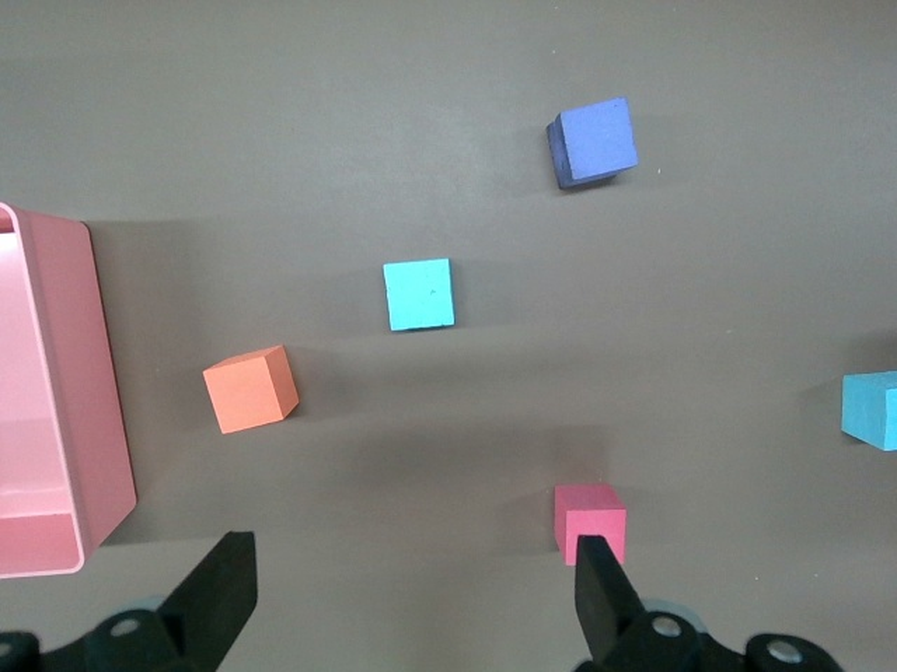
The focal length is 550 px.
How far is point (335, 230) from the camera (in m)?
0.533
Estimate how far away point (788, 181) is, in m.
0.533
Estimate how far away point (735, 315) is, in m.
0.555
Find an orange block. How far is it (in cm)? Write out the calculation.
Pixel: (250, 385)
Endpoints: (211, 402), (292, 378)
Size in pixels = sqrt((292 - 211)^2 + (402 - 378)^2) = 84 px
Actual size ≈ 7.8 cm
Distance from the camera = focal length * actual size / size in pixels = 550 * 7.8 / 84 = 51.1 cm
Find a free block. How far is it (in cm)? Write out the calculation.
Pixel: (590, 139)
Endpoints: (551, 153), (632, 133)
Size in pixels = sqrt((632 - 551)^2 + (153 - 133)^2) = 83 px
Actual size ≈ 7.3 cm
Distance from the camera = focal length * actual size / size in pixels = 550 * 7.3 / 83 = 48.4 cm
